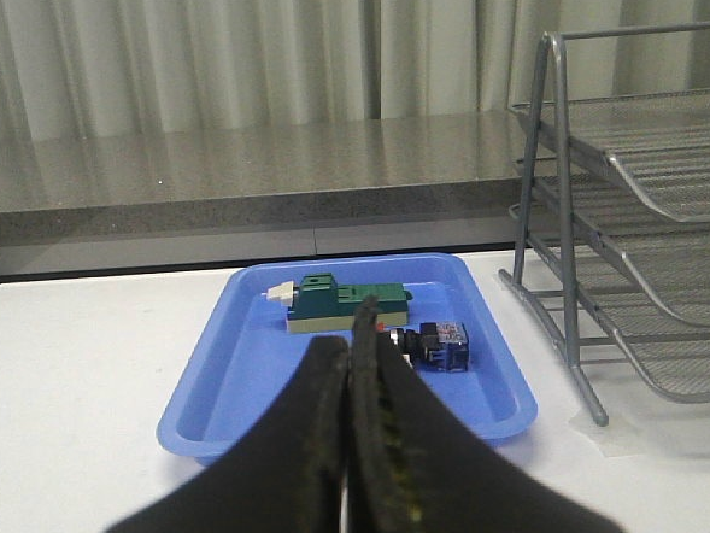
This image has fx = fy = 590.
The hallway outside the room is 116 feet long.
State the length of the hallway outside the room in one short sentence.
The hallway is 116 feet long.

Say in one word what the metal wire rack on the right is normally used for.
Storage

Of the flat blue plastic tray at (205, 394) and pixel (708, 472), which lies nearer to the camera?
Pixel (708, 472) is in front.

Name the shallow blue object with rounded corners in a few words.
A blue tray

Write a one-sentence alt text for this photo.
A blue tray holding a few small objects sits on a white surface beside a grey wire rack.

